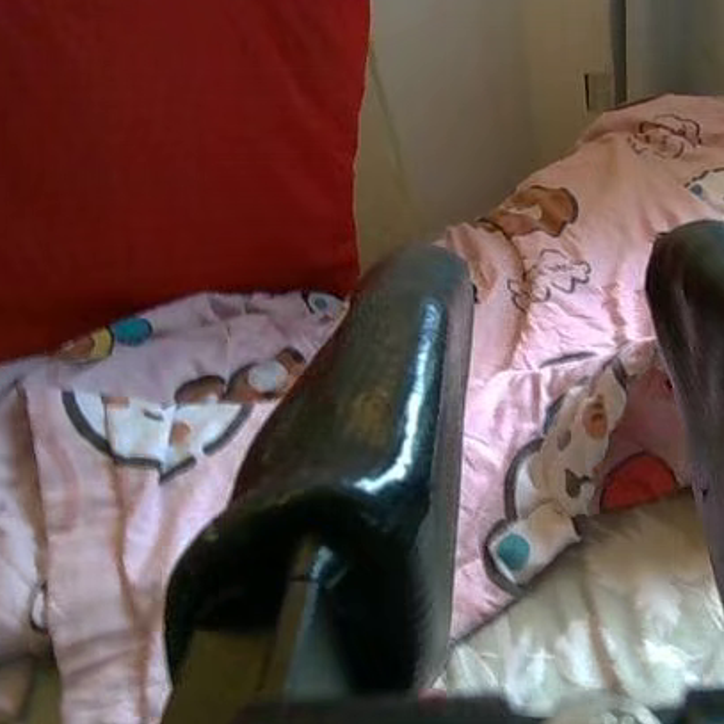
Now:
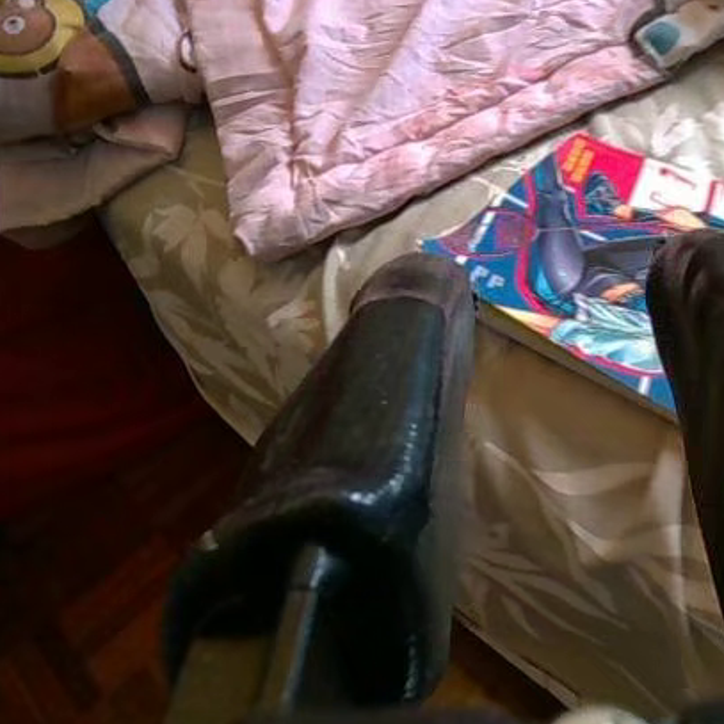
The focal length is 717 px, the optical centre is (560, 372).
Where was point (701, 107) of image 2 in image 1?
[554, 629]
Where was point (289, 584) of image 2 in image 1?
on the gripper
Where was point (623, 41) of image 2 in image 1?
[478, 555]
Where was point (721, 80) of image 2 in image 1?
[573, 588]
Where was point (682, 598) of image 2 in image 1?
out of view
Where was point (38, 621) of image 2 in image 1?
out of view
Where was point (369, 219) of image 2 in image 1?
out of view
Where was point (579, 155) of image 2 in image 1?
out of view
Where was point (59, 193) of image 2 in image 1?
out of view
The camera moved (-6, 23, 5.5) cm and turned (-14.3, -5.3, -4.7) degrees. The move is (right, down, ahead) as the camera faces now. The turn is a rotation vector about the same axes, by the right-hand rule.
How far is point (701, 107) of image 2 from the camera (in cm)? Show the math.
Same point in image 1: (554, 629)
Lens distortion: small
Corrected for the turn = (554, 629) rotated by (14.3, 5.3, 4.7) degrees = (606, 442)
Shift in y = 442 − 107 = 335 px
Pixels from centre = 442 − 372 = 70 px
Depth = (focal length × move down − pixels from centre × move ahead) ÷ shift = (717 × 23 − 70 × 5.5) ÷ 335 = (16491 − 385) ÷ 335 = 16106 ÷ 335 = 48.1 cm
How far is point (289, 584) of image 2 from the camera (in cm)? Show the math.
Same point in image 1: it moves with the camera, so can't triangulate
Depth by eye ≈ 6.7 cm
